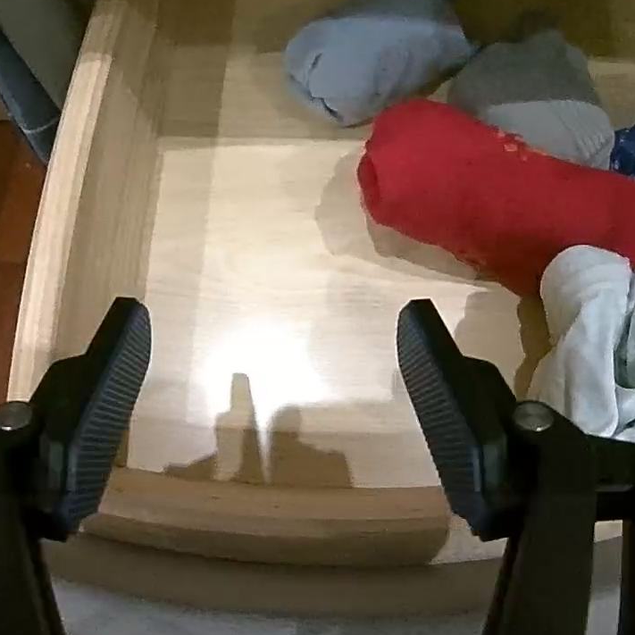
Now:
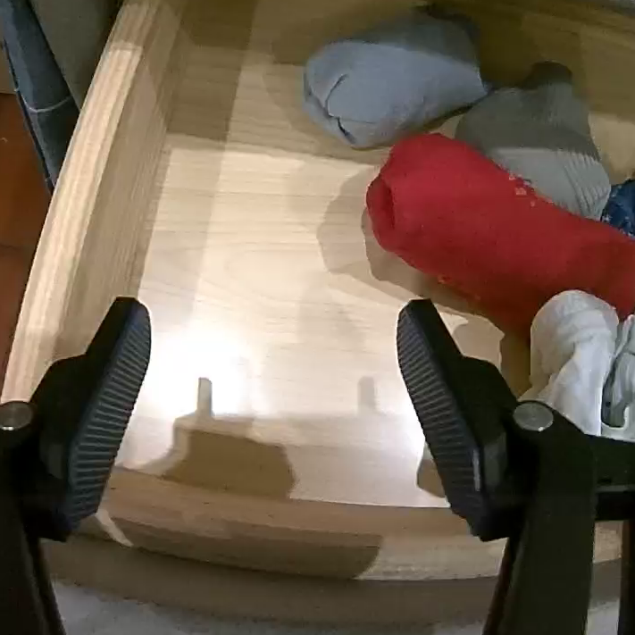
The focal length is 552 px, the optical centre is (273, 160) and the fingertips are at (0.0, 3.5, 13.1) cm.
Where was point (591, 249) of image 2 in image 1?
[594, 199]
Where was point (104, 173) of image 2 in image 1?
[84, 183]
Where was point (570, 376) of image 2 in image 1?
[577, 338]
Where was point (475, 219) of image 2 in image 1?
[465, 182]
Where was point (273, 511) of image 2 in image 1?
[294, 502]
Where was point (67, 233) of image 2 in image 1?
[52, 245]
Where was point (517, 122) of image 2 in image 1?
[507, 78]
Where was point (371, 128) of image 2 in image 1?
[354, 103]
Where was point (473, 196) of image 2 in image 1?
[460, 159]
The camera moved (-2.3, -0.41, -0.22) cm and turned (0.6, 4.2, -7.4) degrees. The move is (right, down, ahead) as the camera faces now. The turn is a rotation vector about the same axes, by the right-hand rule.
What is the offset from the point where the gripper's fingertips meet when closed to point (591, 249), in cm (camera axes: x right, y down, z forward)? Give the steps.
Match in image 1: (594, 199)
Lens distortion: too large to triangulate
Depth ≈ 19.5 cm
Right of the camera ≈ 12.9 cm
Down from the camera ≈ 3.6 cm
Offset = (right, down, depth) - fingertips = (12.9, 3.6, 19.5) - (0.0, 3.5, 13.1) = (12.9, 0.1, 6.4) cm
If I closed now, would that point be between the fingertips? no
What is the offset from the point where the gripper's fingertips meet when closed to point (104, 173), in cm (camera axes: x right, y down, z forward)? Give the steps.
Match in image 1: (84, 183)
Lens distortion: small
Corrected for the turn = (84, 183) rotated by (-0.6, -4.2, 7.4) degrees = (36, 162)
Shift in x = 36 - 104 = -68 px
Pixels from centre = 36 - 273 = -237 px
Depth = (focal length · move right - pixels from centre · move ahead) / shift = (552 · (-2.3) - (-237) · (-0.22)) / (-68) = (-1269.6 - 52.14) / (-68) = -1321.74 / (-68) = 19.4 cm
Right of the camera ≈ -6.1 cm
Down from the camera ≈ 0.5 cm
Offset = (right, down, depth) - fingertips = (-6.1, 0.5, 19.4) - (0.0, 3.5, 13.1) = (-6.1, -3.0, 6.3) cm
If I closed now, would that point be between the fingertips? no
